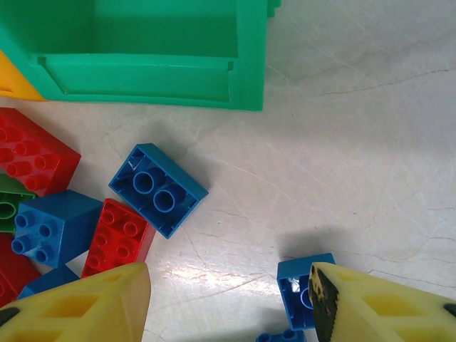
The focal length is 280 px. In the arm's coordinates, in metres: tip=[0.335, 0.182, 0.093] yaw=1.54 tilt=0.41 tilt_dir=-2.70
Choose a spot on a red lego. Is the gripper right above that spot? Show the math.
Red lego: pixel (124, 235)
Spot straight below the gripper: (254, 216)
Error right in the picture ≈ -0.078 m
Error up in the picture ≈ -0.010 m
Picture right, in the arm's axes = (cos(yaw), sin(yaw)) = (cos(1.54), sin(1.54)) = (0.031, 1.000)
Picture up, in the arm's axes = (-sin(yaw), cos(yaw)) = (-1.000, 0.031)
Move = error right × picture right + error up × picture up = -0.078 × (0.031, 1.000) + (-0.010) × (-1.000, 0.031) = (0.008, -0.078) m
Target = tip + move = (0.335, 0.182) + (0.008, -0.078) = (0.343, 0.104) m
Length of the move = √(0.008² + (-0.078)²) = 0.078 m
Lined up (within 0.02 m)? 0.078 ≥ 0.02, so no
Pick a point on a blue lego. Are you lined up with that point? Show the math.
Blue lego: pixel (149, 181)
Spot straight below the gripper: (254, 216)
Error right in the picture ≈ -0.061 m
Error up in the picture ≈ 0.023 m
Picture right, in the arm's axes = (cos(yaw), sin(yaw)) = (cos(1.54), sin(1.54)) = (0.031, 1.000)
Picture up, in the arm's axes = (-sin(yaw), cos(yaw)) = (-1.000, 0.031)
Move = error right × picture right + error up × picture up = -0.061 × (0.031, 1.000) + 0.023 × (-1.000, 0.031) = (-0.025, -0.060) m
Target = tip + move = (0.335, 0.182) + (-0.025, -0.060) = (0.310, 0.122) m
Length of the move = √((-0.025)² + (-0.060)²) = 0.065 m
Lined up (within 0.02 m)? 0.065 ≥ 0.02, so no
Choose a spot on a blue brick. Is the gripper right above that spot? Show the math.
Blue brick: pixel (62, 276)
Spot straight below the gripper: (254, 216)
Error right in the picture ≈ -0.137 m
Error up in the picture ≈ -0.047 m
Picture right, in the arm's axes = (cos(yaw), sin(yaw)) = (cos(1.54), sin(1.54)) = (0.031, 1.000)
Picture up, in the arm's axes = (-sin(yaw), cos(yaw)) = (-1.000, 0.031)
Move = error right × picture right + error up × picture up = -0.137 × (0.031, 1.000) + (-0.047) × (-1.000, 0.031) = (0.043, -0.138) m
Target = tip + move = (0.335, 0.182) + (0.043, -0.138) = (0.378, 0.044) m
Length of the move = √(0.043² + (-0.138)²) = 0.145 m
Lined up (within 0.02 m)? 0.145 ≥ 0.02, so no
